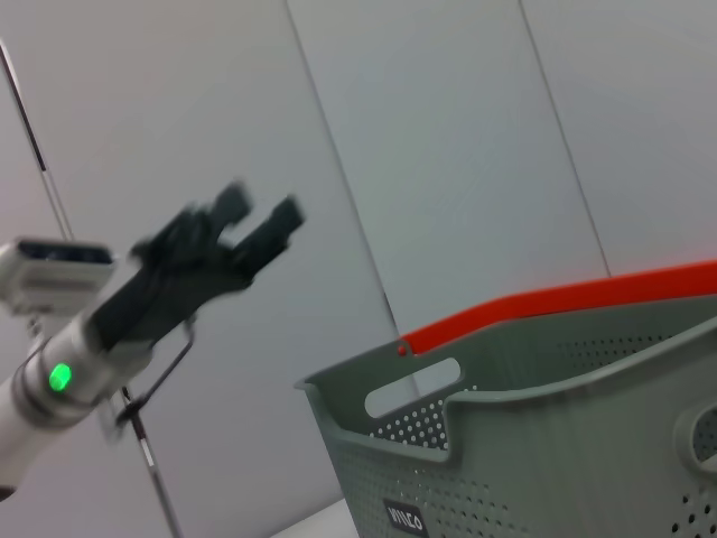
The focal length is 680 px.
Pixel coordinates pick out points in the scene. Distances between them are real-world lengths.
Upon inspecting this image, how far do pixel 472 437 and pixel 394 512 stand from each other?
0.517ft

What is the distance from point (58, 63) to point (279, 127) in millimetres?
282

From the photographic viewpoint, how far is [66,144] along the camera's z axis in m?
0.835

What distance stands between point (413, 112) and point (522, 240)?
207 millimetres

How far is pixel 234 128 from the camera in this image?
0.918 m

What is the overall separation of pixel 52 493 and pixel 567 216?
0.646 m

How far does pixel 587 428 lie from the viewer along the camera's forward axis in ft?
1.022

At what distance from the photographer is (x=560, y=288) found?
0.639 metres

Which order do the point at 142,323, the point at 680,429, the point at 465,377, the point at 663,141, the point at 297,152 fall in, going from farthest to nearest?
1. the point at 297,152
2. the point at 465,377
3. the point at 663,141
4. the point at 142,323
5. the point at 680,429

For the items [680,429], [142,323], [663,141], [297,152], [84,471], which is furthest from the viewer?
[297,152]

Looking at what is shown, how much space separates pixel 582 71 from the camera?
57.3 cm

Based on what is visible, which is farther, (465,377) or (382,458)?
(465,377)

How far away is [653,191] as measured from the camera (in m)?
0.545

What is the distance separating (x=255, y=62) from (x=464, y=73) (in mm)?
358

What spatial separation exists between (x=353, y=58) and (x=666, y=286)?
49.7 centimetres

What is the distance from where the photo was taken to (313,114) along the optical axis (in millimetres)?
962

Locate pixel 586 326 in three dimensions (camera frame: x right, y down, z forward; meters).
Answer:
(0.200, 0.051, 0.617)

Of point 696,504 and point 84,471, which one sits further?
point 84,471

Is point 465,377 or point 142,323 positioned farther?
point 465,377

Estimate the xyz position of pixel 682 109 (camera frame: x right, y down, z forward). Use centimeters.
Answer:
(23.3, -11.9, 50.3)

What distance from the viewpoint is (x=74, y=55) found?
2.788ft

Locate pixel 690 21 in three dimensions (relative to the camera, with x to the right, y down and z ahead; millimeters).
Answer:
(227, -174, 477)

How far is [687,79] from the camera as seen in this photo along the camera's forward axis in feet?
1.616
